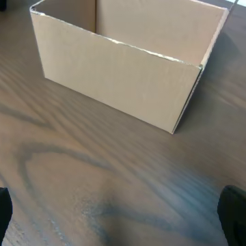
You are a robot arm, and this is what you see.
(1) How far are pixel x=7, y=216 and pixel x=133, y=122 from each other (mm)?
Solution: About 200 mm
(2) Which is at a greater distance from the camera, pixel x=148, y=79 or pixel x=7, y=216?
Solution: Pixel x=148, y=79
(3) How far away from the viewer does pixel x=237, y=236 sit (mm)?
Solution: About 84 mm
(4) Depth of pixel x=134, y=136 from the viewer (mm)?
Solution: About 263 mm
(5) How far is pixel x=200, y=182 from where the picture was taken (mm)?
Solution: About 235 mm
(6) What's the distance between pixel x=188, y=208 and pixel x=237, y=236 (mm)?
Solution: About 141 mm
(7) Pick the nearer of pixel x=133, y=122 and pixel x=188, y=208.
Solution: Pixel x=188, y=208
